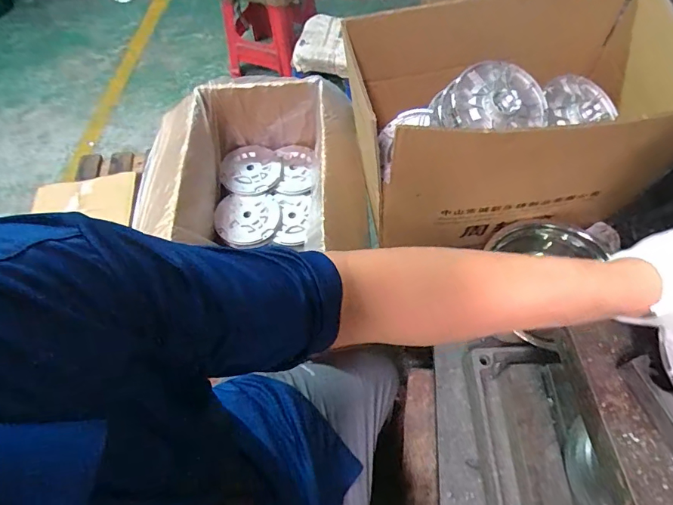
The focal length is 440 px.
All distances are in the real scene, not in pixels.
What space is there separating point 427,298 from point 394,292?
0.028 m

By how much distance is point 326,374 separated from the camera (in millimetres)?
696

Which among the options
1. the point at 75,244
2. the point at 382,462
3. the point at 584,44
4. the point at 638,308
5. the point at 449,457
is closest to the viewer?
the point at 75,244

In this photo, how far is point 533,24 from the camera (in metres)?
0.700

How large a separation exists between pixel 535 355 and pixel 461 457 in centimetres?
18.7

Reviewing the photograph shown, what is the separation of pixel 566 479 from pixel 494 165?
1.367ft

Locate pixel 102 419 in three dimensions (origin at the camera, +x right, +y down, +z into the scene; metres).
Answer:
(-0.117, 0.083, 0.219)

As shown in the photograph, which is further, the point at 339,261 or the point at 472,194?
the point at 472,194

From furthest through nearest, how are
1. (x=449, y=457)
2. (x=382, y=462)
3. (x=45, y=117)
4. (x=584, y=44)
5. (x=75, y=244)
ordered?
(x=45, y=117) > (x=382, y=462) > (x=584, y=44) > (x=449, y=457) > (x=75, y=244)

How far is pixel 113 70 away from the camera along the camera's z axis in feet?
7.049

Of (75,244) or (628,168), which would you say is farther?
(628,168)

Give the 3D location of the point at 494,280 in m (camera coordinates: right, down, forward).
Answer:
(0.128, 0.022, 0.354)

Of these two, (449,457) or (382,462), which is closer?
(449,457)

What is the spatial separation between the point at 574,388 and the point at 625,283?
1.121 feet

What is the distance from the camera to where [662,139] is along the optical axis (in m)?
0.584

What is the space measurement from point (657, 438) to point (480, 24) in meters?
0.616

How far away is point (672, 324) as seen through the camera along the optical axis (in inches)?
13.36

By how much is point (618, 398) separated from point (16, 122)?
2370 millimetres

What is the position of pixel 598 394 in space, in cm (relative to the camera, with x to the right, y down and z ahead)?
(22.7, 12.3, 37.7)

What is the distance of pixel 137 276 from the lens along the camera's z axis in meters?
0.249

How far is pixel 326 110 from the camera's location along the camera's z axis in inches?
32.56

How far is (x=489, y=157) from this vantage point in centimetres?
58.3

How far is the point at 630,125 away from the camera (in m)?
0.542
